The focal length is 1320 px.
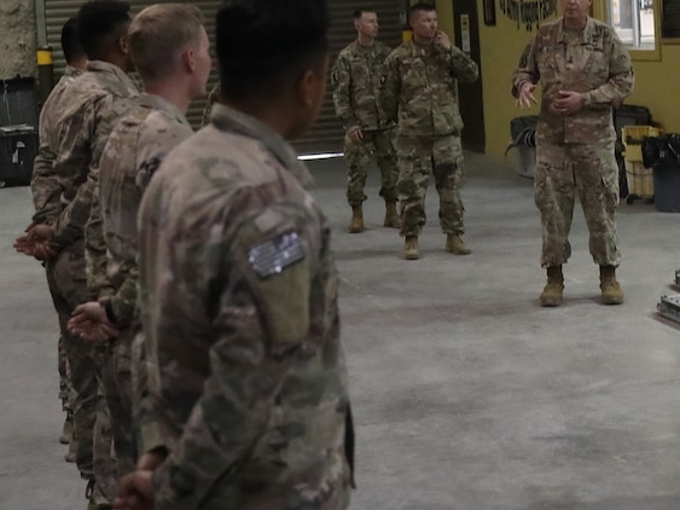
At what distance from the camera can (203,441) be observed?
1935mm

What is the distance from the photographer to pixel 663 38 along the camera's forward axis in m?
10.8

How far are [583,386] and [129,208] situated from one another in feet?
10.3

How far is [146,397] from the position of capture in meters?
2.15

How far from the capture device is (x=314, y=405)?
2.02 m

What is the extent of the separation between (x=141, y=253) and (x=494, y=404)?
3695 mm

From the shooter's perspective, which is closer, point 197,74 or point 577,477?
point 197,74

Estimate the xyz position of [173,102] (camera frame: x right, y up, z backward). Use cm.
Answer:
(-40, 36, -314)

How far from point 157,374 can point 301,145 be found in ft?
46.5

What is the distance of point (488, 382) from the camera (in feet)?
19.6

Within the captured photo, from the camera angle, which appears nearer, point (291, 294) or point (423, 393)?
point (291, 294)

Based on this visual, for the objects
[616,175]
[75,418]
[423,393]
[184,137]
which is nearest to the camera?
[184,137]

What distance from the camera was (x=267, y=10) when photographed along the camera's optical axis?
200cm

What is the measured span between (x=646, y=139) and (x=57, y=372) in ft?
17.9

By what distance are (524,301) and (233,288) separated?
578cm

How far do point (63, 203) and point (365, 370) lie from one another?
7.97 feet

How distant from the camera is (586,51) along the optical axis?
23.2 ft

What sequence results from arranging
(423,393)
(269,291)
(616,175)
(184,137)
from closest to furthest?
(269,291), (184,137), (423,393), (616,175)

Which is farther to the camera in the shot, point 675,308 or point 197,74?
point 675,308

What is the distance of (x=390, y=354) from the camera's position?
6.63m

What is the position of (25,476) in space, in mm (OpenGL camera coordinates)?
(-1210, -854, -5083)

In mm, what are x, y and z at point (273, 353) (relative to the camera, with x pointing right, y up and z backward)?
(-97, -144, -1931)

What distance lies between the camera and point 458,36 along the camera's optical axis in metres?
15.8
